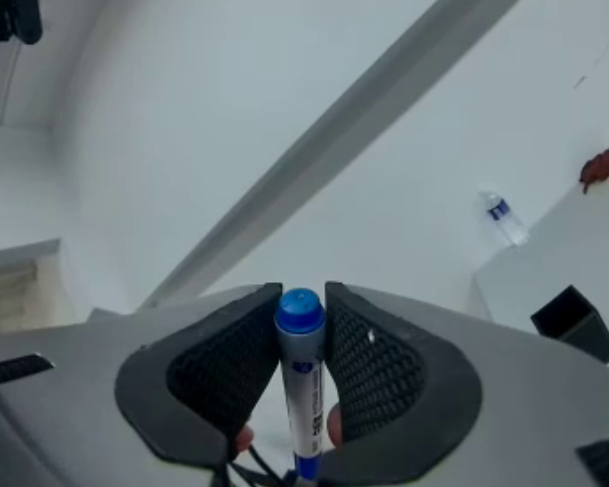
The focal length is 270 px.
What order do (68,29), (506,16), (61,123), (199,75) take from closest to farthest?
(506,16)
(199,75)
(68,29)
(61,123)

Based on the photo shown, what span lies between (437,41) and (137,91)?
1271mm

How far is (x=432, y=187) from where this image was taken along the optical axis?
805mm

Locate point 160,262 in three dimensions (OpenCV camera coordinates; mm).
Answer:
(-646, 113, 1167)

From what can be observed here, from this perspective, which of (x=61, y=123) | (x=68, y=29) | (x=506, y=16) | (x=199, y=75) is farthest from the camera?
(x=61, y=123)

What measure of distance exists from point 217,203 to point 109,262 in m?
0.960

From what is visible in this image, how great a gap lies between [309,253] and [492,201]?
64.6 centimetres

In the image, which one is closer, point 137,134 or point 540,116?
point 540,116

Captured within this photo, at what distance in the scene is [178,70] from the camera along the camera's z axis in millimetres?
846

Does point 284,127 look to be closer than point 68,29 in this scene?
Yes

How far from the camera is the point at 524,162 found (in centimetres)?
67.5

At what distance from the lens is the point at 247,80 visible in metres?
0.755

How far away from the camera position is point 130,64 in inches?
37.27

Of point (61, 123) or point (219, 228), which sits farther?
point (61, 123)

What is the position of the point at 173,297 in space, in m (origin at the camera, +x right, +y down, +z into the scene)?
(-0.713, 0.329, 1.448)

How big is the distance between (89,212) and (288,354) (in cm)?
180.2

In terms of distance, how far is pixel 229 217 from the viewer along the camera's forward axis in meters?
0.996

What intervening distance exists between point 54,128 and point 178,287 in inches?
61.58

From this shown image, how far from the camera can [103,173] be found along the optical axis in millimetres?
1211

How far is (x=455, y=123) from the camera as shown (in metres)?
0.710

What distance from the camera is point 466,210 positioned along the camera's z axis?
791 millimetres

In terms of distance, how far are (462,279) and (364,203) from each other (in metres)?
0.422

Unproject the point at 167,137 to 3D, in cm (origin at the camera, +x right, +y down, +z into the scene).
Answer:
(-56.6, -40.4, 95.7)
